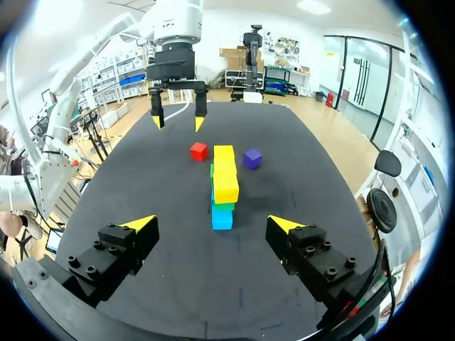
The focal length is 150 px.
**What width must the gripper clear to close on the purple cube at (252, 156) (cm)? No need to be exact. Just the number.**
4

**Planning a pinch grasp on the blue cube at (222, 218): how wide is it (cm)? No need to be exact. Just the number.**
3

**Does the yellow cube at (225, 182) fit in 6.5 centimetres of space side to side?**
yes

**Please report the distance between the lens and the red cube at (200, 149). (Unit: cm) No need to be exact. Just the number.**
34

